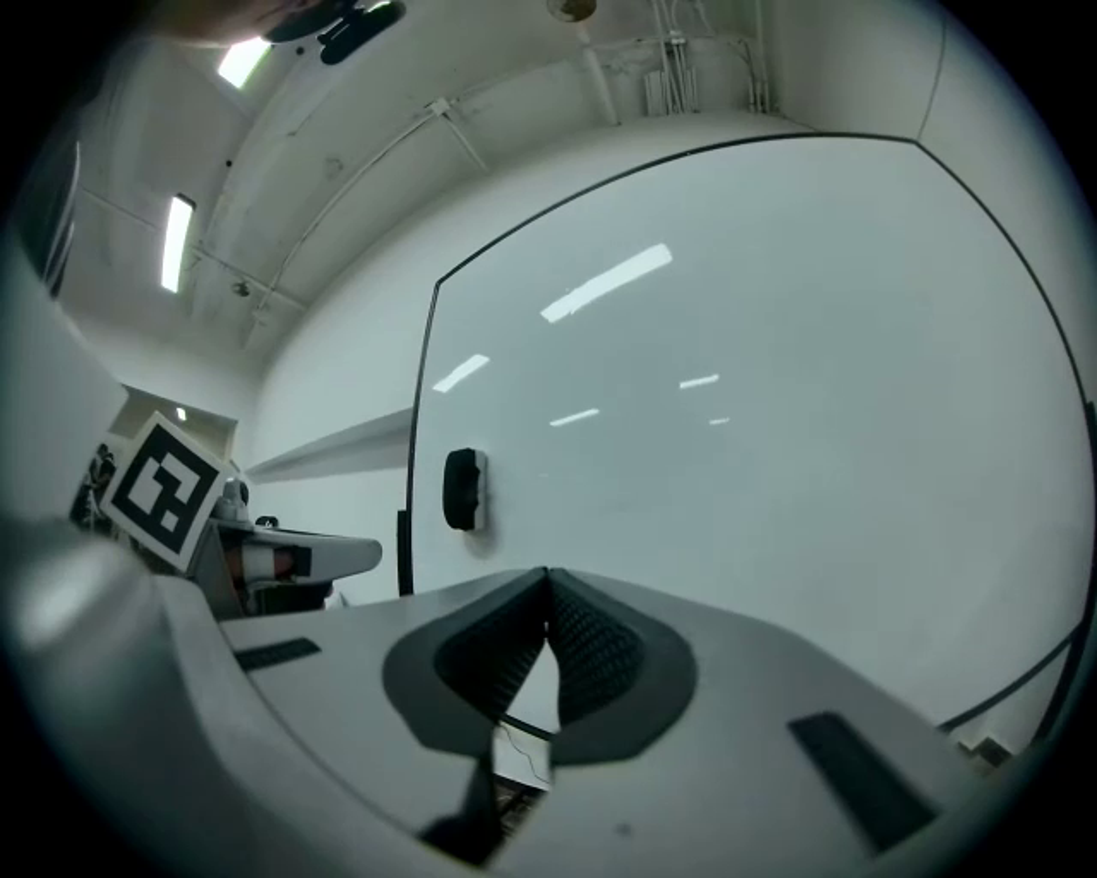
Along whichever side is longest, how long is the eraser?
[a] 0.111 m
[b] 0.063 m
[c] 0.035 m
[a]
